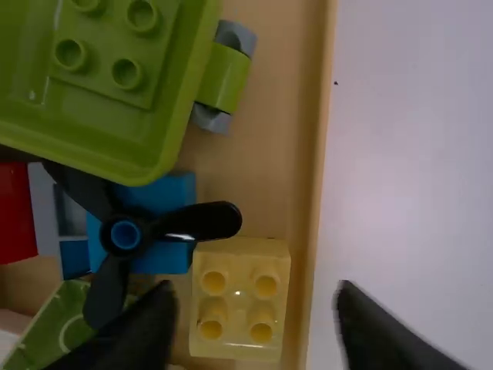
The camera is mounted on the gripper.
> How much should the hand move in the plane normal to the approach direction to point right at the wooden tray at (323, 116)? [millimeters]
You'd move 25 mm to the right and 49 mm up.
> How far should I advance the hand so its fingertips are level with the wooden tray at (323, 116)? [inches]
That'd be 1.5 in.
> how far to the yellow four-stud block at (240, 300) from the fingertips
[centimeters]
Around 0.6 cm, I'd say.
